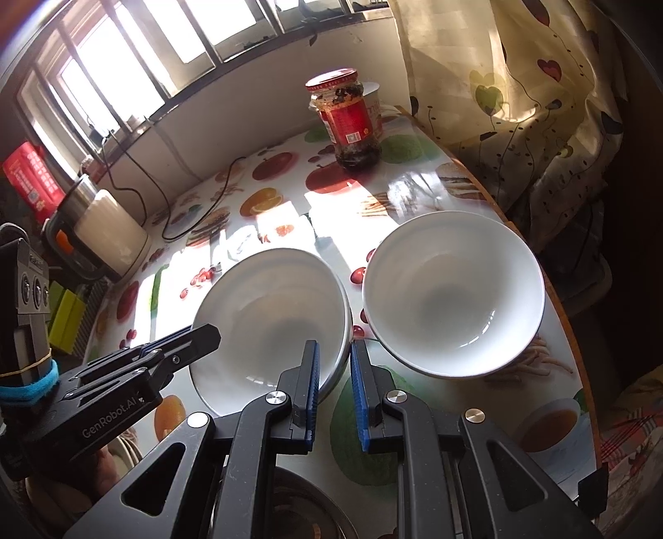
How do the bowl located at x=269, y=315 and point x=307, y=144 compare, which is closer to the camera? the bowl located at x=269, y=315
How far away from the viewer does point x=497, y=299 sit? 146mm
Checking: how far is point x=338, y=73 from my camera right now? 229mm
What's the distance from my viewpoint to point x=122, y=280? 412mm
